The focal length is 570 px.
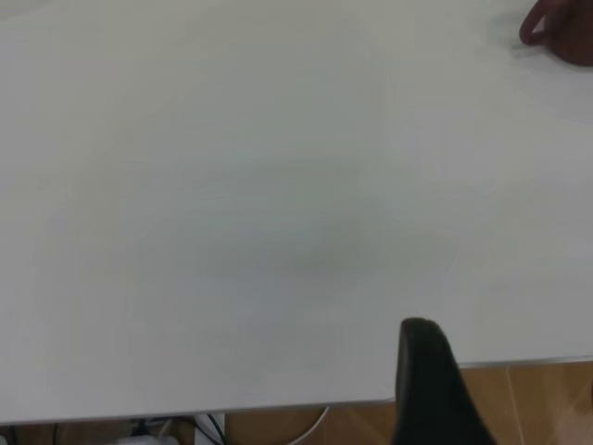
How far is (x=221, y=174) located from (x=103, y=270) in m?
0.138

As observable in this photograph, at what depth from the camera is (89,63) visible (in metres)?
0.604

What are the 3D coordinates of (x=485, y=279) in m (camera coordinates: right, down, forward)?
(0.156, 0.043, 0.487)

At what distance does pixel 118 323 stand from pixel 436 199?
301mm

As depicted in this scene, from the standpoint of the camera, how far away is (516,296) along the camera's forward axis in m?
0.480

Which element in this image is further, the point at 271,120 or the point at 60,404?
the point at 271,120

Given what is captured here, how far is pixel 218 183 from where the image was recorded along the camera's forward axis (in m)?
0.537

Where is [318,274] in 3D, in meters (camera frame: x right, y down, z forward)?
(0.014, 0.040, 0.493)

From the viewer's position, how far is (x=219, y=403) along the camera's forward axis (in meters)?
0.446

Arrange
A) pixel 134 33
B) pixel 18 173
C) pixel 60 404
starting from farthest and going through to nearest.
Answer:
1. pixel 134 33
2. pixel 18 173
3. pixel 60 404

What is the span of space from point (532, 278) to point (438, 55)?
25.8 centimetres

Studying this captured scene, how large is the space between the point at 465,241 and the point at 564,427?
41.12 inches

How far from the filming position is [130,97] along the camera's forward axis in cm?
58.3

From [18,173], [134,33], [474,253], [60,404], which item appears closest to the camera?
[60,404]

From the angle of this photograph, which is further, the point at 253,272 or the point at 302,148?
the point at 302,148

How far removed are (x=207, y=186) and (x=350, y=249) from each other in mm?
148

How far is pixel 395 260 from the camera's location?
498mm

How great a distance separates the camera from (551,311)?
474mm

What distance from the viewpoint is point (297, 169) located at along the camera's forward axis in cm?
54.2

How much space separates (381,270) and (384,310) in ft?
0.119

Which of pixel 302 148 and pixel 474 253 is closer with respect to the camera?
pixel 474 253

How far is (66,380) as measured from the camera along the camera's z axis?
45.8cm

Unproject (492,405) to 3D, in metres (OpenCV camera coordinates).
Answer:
(0.448, 0.417, 1.353)
